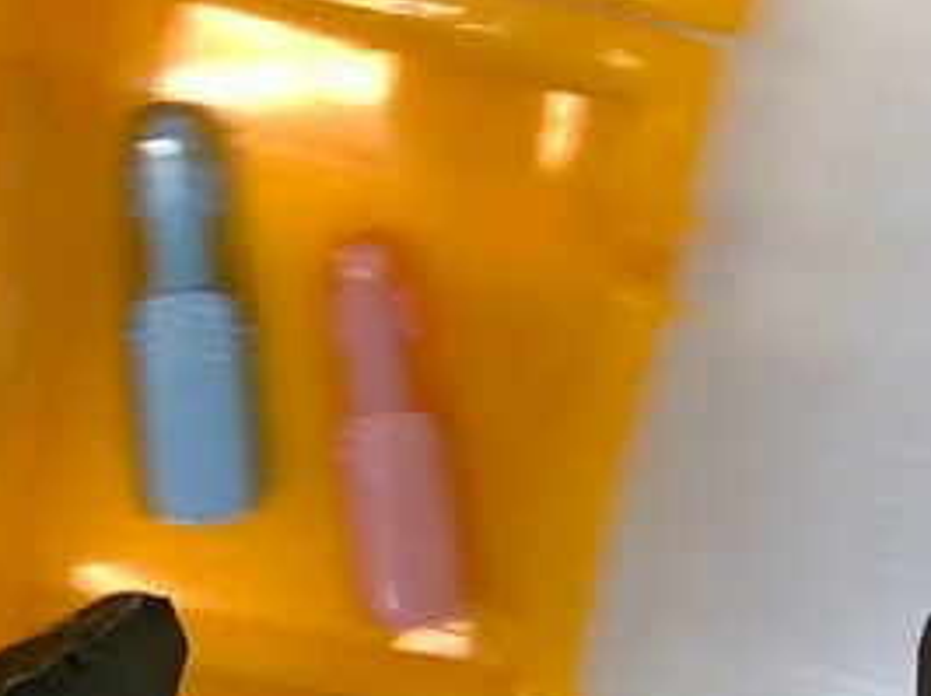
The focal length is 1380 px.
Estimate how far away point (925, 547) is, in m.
0.321
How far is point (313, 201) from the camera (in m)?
0.285
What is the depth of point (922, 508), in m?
0.318
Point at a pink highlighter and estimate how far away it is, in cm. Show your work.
Pixel: (397, 487)
Edges: (358, 238), (417, 625)
Apparent size = √((417 - 358)² + (625 - 238)²) = 391 px
Physical size ≈ 8.3 cm
Depth = focal length × physical size / apparent size = 1380 × 8.3 / 391 = 29.3 cm
